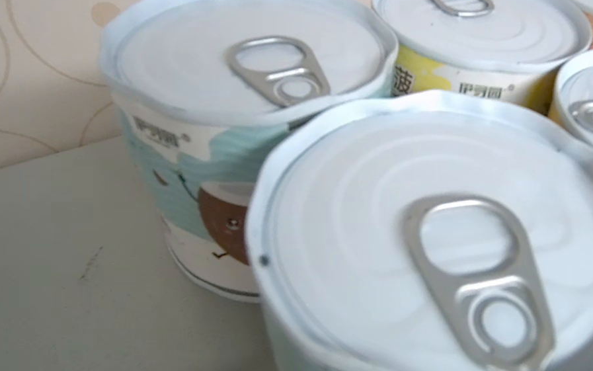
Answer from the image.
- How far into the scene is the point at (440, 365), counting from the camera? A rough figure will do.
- 0.06 m.
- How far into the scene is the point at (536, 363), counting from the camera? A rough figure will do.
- 0.06 m.
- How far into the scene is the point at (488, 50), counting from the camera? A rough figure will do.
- 0.12 m.
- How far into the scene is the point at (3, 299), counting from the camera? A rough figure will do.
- 0.15 m.
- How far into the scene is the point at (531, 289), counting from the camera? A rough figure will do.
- 0.06 m.
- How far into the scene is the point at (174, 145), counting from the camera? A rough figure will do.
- 0.11 m.
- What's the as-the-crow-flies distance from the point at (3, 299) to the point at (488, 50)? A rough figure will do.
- 0.15 m.
